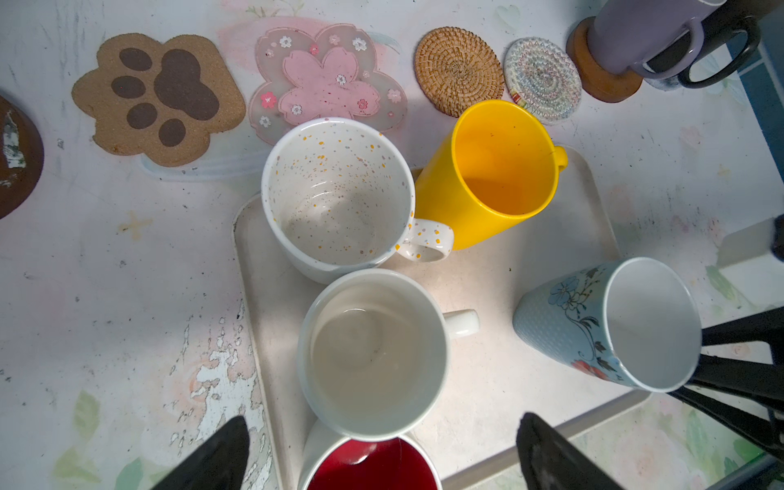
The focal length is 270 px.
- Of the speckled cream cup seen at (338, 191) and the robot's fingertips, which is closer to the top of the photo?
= the speckled cream cup seen at (338, 191)
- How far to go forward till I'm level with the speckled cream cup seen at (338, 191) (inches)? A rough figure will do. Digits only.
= 7
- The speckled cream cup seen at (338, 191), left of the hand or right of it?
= left
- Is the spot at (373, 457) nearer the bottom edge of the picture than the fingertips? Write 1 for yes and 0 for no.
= 1
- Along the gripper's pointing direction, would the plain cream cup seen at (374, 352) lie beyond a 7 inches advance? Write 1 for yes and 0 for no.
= 0
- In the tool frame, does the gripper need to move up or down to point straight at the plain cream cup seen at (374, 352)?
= down
